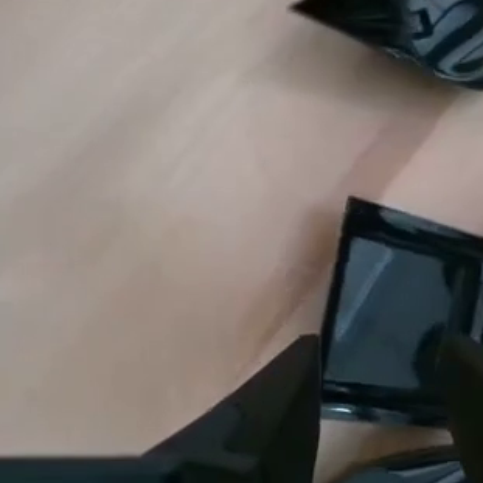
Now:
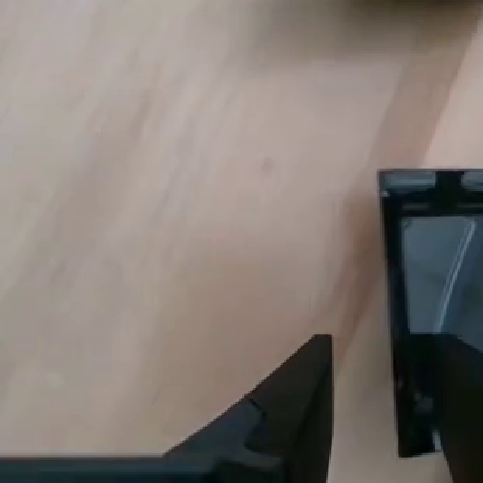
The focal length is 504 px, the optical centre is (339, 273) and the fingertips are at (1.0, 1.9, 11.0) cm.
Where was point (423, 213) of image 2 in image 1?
[371, 237]
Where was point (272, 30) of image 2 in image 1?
[293, 60]
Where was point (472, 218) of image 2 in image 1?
[406, 252]
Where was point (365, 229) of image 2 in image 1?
[325, 237]
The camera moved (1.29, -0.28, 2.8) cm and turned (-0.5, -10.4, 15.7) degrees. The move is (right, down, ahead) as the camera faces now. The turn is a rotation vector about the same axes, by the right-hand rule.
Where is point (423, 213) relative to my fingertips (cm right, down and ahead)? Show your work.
Match in image 1: (371, 237)
Lens distortion: small
Without the rotation = (371, 237) rotated by (0.5, 10.4, -15.7) degrees = (452, 211)
Shift in x = 452 - 423 = 29 px
Pixels from centre = 452 - 339 = 113 px
Depth = (focal length * move right - pixels from centre * move ahead) / shift = (504 * 1.29 - 113 * 2.8) / 29 = (650.16 - 316.4) / 29 = 333.76 / 29 = 11.5 cm
Right of the camera = (x - centre x) * depth / focal length = (423 - 339) * 11.5 / 504 = 1.9 cm
Down from the camera = (y - centre y) * depth / focal length = (213 - 273) * 11.5 / 504 = -1.4 cm
From the fingertips = (right, down, depth) - fingertips = (1.9, -1.4, 11.5) - (1.0, 1.9, 11.0) = (0.9, -3.3, 0.5) cm
Would closing now pinch that exact spot? no
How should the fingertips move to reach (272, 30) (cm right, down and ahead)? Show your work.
Match in image 1: (293, 60)
Lens distortion: small
Without the rotation = (293, 60) rotated by (0.5, 10.4, -15.7) degrees = (327, 65)
Shift in x = 327 - 272 = 55 px
Pixels from centre = 327 - 339 = -12 px
Depth = (focal length * move right - pixels from centre * move ahead) / shift = (504 * 1.29 - (-12) * 2.8) / 55 = (650.16 - (-33.6)) / 55 = 683.76 / 55 = 12.4 cm
Right of the camera = (x - centre x) * depth / focal length = (272 - 339) * 12.4 / 504 = -1.6 cm
Down from the camera = (y - centre y) * depth / focal length = (30 - 273) * 12.4 / 504 = -6.0 cm
From the fingertips = (right, down, depth) - fingertips = (-1.6, -6.0, 12.4) - (1.0, 1.9, 11.0) = (-2.6, -7.9, 1.4) cm
Would closing now pinch that exact spot? no
